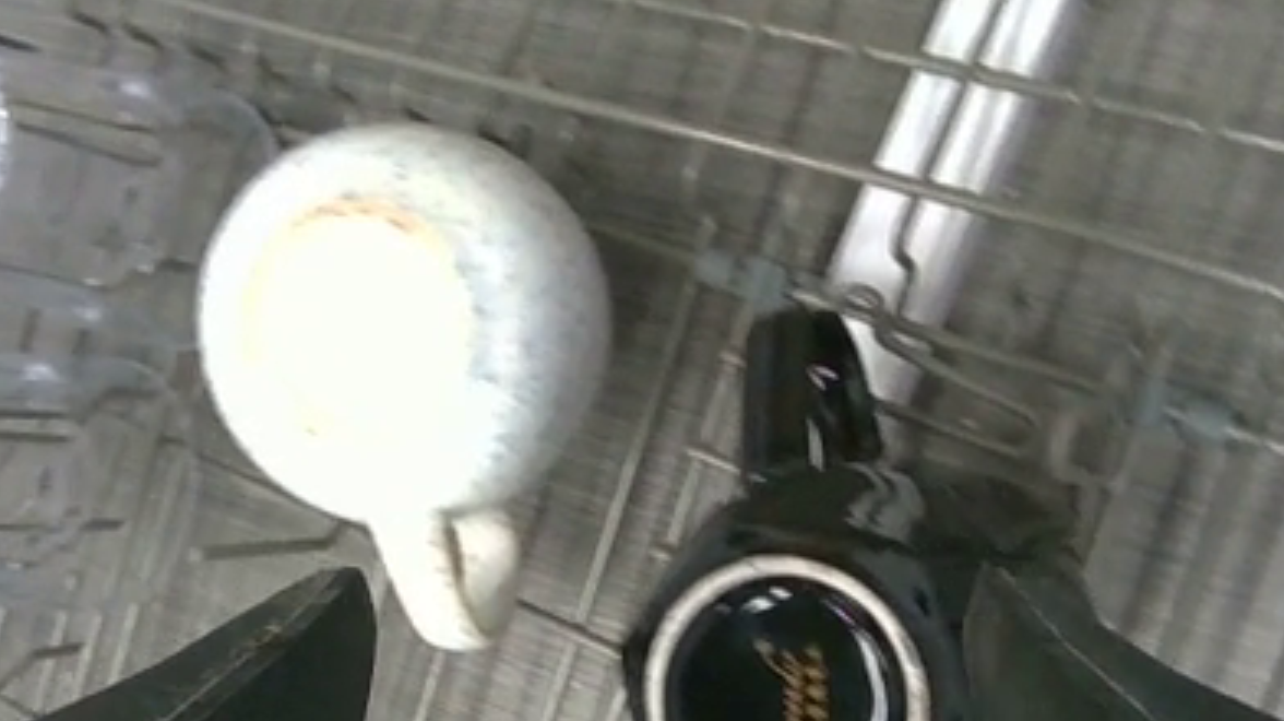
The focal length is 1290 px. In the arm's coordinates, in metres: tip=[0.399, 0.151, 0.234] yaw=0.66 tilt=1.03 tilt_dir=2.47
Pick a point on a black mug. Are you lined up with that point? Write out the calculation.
Black mug: pixel (800, 696)
Where the gripper would land if it went straight down: (806, 596)
Gap right in the image ~ -0.002 m
Gap up in the image ~ -0.016 m
Image right, in the arm's axes = (cos(yaw), sin(yaw)) = (cos(0.66), sin(0.66)) = (0.790, 0.613)
Image up, in the arm's axes = (-sin(yaw), cos(yaw)) = (-0.613, 0.790)
Move = gap right * image right + gap up * image up = -0.002 * (0.790, 0.613) + (-0.016) * (-0.613, 0.790) = (0.008, -0.014) m
New position = tip + move = (0.399, 0.151) + (0.008, -0.014) = (0.407, 0.137) m
Length of the move = sqrt(0.008**2 + (-0.014)**2) = 0.016 m
Lined up (within 0.02 m)? 0.016 < 0.02, so yes
